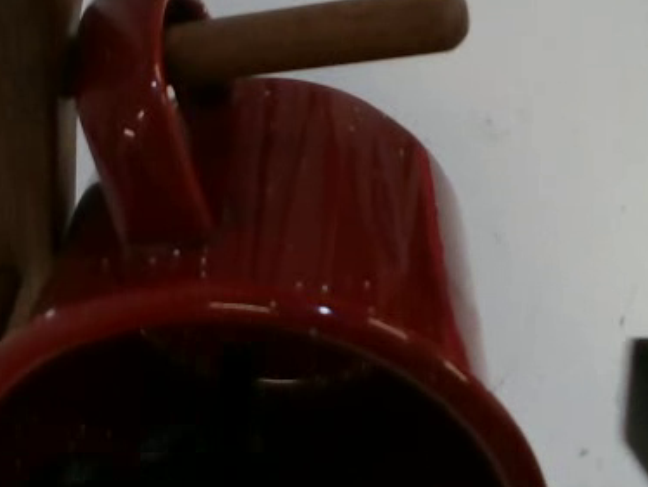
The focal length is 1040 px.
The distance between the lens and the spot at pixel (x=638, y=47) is 54.0 cm.
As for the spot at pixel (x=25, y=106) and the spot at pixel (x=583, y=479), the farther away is the spot at pixel (x=583, y=479).
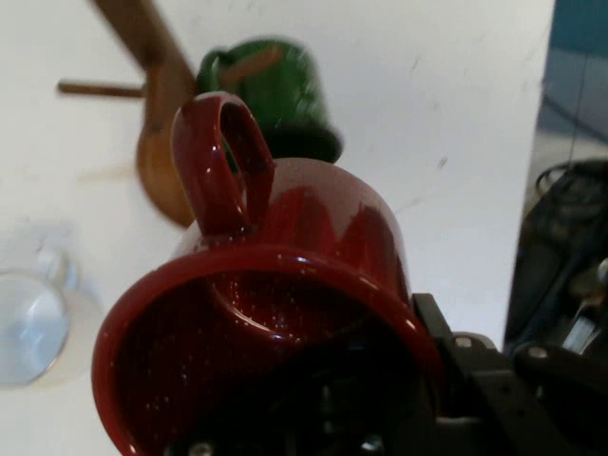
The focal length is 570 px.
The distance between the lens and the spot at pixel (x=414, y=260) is 46.8 cm.
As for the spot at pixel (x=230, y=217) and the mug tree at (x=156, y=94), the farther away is the mug tree at (x=156, y=94).
